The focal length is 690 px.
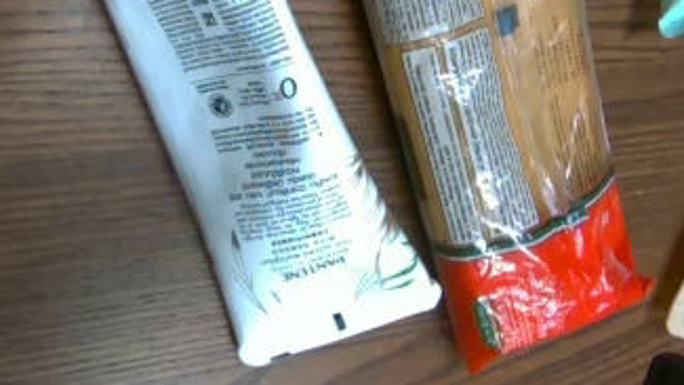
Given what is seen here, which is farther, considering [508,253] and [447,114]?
[508,253]

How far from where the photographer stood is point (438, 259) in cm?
26.6

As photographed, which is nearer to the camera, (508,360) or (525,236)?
(525,236)

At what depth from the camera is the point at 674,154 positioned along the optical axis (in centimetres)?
33.5

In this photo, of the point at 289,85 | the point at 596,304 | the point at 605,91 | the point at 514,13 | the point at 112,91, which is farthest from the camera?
the point at 605,91

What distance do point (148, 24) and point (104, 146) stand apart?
4.9 centimetres

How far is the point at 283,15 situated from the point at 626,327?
25.2 cm

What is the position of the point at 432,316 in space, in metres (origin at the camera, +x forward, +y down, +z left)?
(0.299, 0.052, -0.037)

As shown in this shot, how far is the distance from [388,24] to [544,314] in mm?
125

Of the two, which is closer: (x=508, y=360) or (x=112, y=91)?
(x=112, y=91)

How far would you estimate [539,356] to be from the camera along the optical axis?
0.332 m

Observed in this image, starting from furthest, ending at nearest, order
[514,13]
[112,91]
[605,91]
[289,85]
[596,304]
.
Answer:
[605,91]
[596,304]
[514,13]
[112,91]
[289,85]

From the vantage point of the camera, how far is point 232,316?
245 millimetres

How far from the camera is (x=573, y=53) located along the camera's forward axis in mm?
252

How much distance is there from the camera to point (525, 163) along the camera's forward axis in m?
0.249

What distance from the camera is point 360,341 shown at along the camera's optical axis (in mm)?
286

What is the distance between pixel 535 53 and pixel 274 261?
117 mm

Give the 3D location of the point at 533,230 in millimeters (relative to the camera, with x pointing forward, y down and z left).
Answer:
(254, 13, -68)

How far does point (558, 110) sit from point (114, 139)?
158 millimetres

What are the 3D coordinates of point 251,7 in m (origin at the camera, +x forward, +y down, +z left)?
(0.180, -0.050, 0.025)

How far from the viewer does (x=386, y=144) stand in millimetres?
267

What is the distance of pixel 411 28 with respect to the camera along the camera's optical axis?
0.734ft

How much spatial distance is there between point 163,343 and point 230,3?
0.132 m
